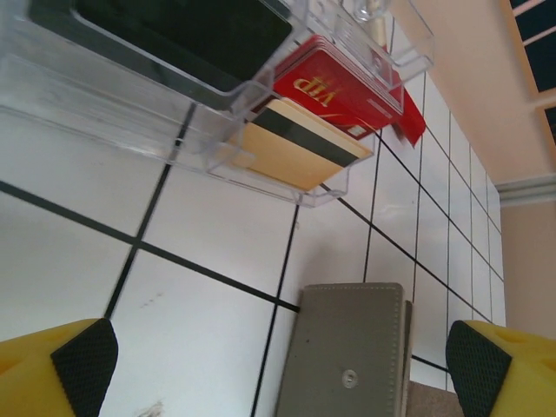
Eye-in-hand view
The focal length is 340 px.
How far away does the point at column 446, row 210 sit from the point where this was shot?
Roughly 48.1 centimetres.

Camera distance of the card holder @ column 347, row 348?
Approximately 19.4 centimetres.

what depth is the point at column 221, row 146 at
About 19.2 centimetres.

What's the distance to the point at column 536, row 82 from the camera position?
I'd estimate 52.8 centimetres.

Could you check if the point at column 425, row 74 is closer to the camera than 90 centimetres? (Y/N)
Y

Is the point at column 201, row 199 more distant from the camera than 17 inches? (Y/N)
N

